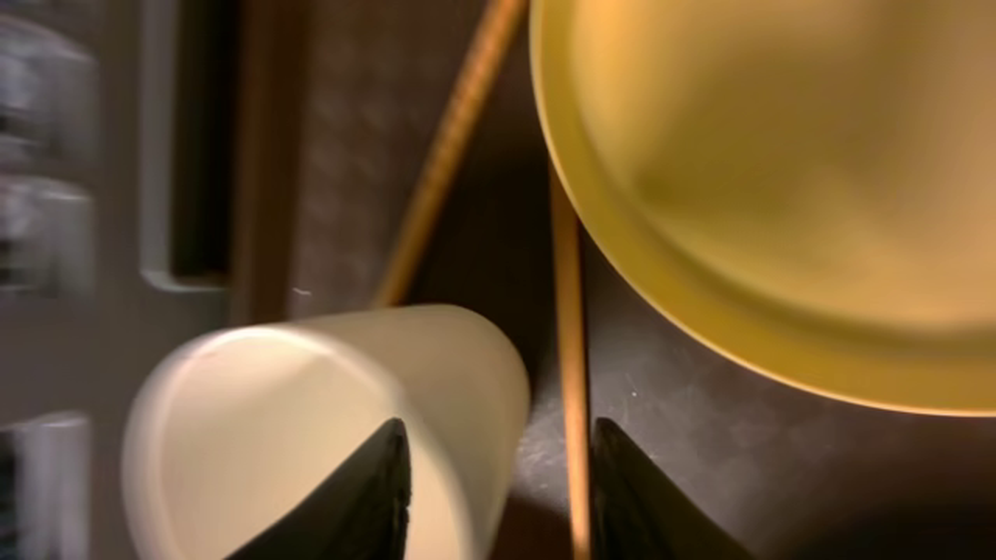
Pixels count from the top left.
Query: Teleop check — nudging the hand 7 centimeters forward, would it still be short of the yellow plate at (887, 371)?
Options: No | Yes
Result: No
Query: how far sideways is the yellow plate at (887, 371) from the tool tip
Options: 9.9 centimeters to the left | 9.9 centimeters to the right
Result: 9.9 centimeters to the right
